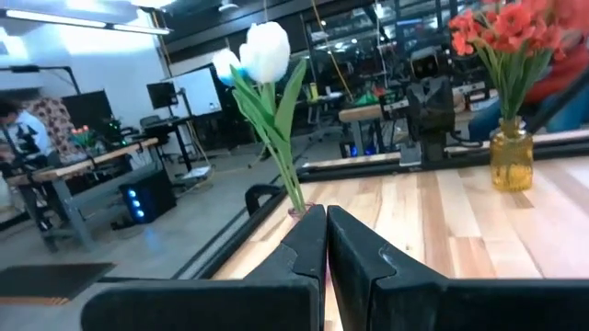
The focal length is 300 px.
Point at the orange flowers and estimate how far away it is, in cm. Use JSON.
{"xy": [505, 27], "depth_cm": 40.8}
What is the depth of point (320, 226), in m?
0.09
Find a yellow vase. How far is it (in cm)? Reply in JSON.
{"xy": [511, 158], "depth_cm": 51.6}
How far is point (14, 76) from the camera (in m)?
3.77
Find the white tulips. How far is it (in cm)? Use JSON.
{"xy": [262, 51], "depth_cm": 22.6}
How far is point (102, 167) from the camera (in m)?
3.39
